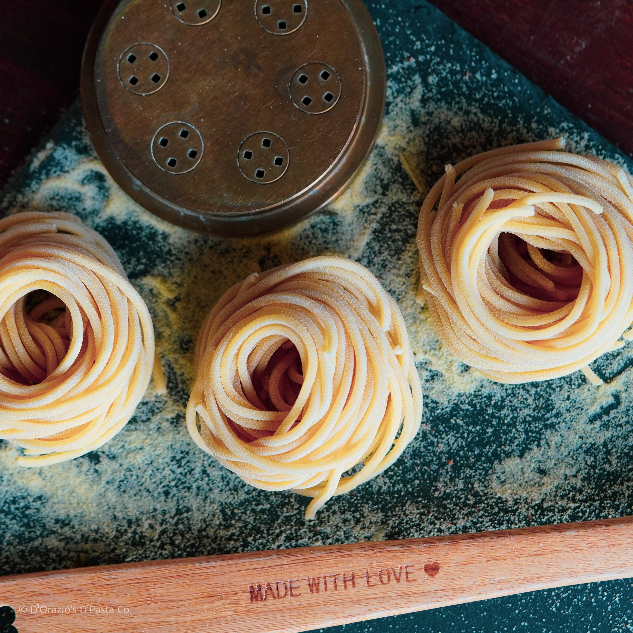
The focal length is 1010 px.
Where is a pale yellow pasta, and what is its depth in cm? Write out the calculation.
Position in the image: (306, 380)
Opposite edges: (281, 489), (333, 257)
Size in the image = sqrt((333 - 281)^2 + (489 - 257)^2) = 238 px
True size: about 6.1 cm
Distance = focal length * true size / size in the image = 1010 * 6.1 / 238 = 25.9 cm
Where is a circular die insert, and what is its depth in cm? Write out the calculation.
Position in the image: (177, 147)
Opposite edges: (154, 160), (200, 135)
Size in the image = sqrt((200 - 154)^2 + (160 - 135)^2) = 52 px
True size: about 1.4 cm
Distance = focal length * true size / size in the image = 1010 * 1.4 / 52 = 27.2 cm
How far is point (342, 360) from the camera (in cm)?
25.4
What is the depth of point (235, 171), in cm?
27.2
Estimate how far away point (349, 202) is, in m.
0.287
